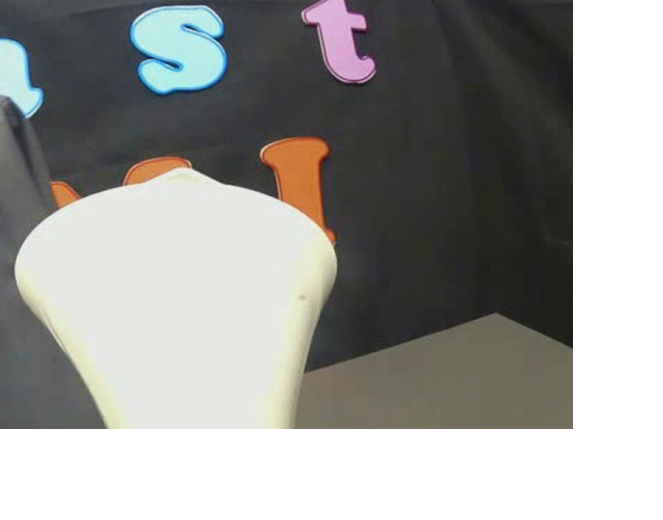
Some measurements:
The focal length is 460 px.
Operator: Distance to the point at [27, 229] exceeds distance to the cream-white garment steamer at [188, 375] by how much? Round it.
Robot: Around 15 cm deeper.
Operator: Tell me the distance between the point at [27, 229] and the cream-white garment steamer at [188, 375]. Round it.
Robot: About 20 cm, straight-line.
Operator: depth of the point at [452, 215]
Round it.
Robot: About 140 cm from the camera.
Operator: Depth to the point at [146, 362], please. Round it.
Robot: 10 cm.
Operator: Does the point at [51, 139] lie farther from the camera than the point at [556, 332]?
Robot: No.
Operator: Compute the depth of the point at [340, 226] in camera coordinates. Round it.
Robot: About 122 cm.
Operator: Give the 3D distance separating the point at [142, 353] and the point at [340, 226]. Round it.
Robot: About 113 cm, straight-line.
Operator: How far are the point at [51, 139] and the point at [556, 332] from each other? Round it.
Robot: It's about 144 cm.
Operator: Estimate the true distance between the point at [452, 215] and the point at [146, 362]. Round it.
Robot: Around 142 cm, point to point.
